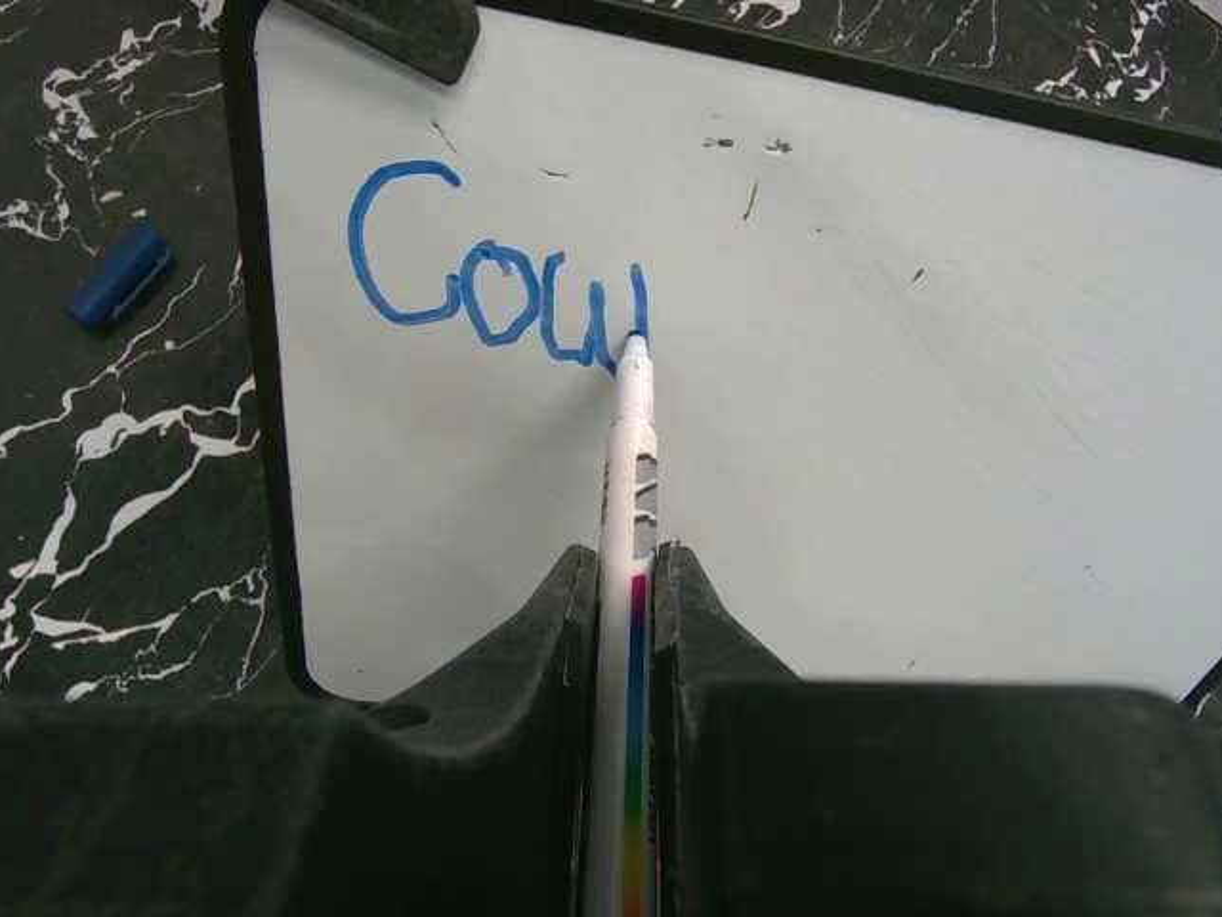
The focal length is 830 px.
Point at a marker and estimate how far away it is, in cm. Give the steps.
Position in the image: (138, 256)
Endpoints: (80, 322), (159, 236)
Apparent size = sqrt((159 - 80)**2 + (322 - 236)**2) = 117 px
True size ~ 4.0 cm
Distance from the camera = focal length * true size / apparent size = 830 * 4.0 / 117 = 28.4 cm
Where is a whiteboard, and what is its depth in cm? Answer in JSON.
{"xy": [1060, 363], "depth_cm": 19.7}
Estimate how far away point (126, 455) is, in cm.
28.1
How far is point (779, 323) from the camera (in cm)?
18.6
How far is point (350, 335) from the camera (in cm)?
18.1
